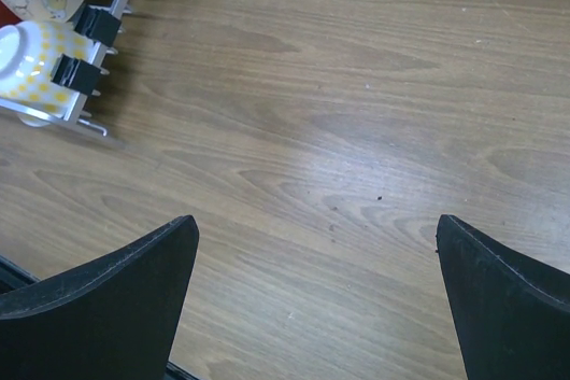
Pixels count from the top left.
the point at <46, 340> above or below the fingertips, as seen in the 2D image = below
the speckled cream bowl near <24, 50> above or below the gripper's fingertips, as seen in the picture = above
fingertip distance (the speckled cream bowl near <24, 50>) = 41.1cm
